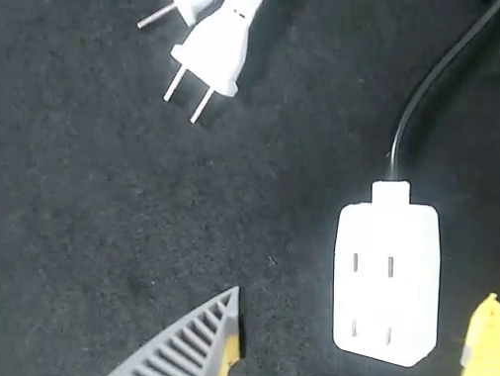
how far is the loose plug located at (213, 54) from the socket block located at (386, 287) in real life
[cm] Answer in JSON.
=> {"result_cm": 9.5}
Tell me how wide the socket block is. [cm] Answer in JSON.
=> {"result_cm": 3.3}
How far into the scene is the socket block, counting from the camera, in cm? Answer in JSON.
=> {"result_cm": 14.3}
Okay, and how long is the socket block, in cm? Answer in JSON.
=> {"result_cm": 5.8}
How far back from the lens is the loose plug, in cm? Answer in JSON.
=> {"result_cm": 15.0}
